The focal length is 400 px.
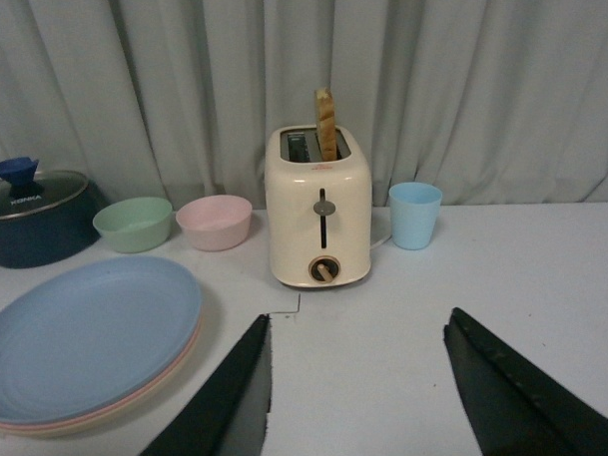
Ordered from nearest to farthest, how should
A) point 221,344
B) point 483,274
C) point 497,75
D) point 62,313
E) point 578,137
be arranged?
point 221,344 → point 62,313 → point 483,274 → point 497,75 → point 578,137

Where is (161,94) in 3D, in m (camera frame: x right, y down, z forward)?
(-0.221, -0.207, 0.616)

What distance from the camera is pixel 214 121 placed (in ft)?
2.085

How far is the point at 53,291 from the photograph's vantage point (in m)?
0.504

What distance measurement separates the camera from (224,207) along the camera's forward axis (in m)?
0.680

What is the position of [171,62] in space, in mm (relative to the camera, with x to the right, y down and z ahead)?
(-195, -244, 585)

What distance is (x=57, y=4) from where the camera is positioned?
533 mm

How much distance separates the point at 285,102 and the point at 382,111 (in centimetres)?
15.3

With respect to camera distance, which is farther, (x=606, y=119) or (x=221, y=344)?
(x=606, y=119)

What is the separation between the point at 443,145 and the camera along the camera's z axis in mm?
637

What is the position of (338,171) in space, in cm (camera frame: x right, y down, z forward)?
(4.0, -6.5, 45.6)

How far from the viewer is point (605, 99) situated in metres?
0.605

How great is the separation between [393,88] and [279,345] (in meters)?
0.417

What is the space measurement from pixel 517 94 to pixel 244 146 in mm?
430

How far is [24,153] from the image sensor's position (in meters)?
0.664

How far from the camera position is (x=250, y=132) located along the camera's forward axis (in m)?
0.626

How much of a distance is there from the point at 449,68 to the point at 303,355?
45.0cm

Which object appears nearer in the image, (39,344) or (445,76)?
(39,344)

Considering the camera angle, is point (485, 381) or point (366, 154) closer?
point (485, 381)

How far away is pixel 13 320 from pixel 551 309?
25.21 inches

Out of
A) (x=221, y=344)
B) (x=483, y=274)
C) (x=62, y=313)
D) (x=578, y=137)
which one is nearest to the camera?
(x=221, y=344)

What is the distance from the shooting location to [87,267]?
52.4cm

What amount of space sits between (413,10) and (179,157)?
42.5cm
